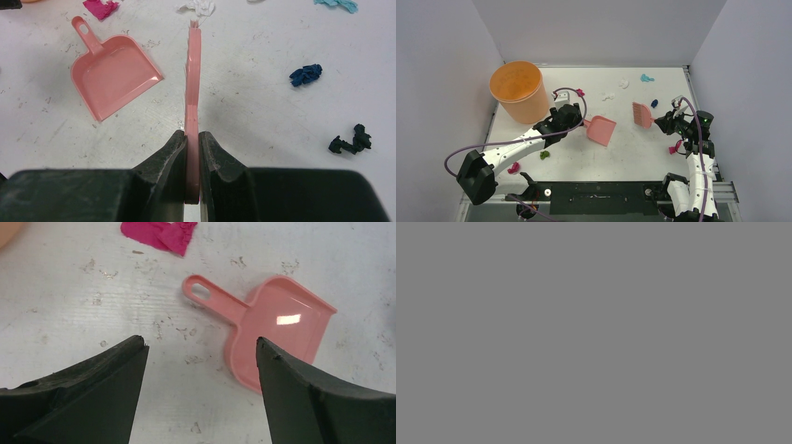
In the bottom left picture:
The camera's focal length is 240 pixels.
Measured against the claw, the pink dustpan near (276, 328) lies right.
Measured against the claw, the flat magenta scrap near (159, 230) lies left.
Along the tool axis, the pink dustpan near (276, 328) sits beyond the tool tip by 102 millimetres.
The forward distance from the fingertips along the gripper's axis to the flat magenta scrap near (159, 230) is 174 millimetres.
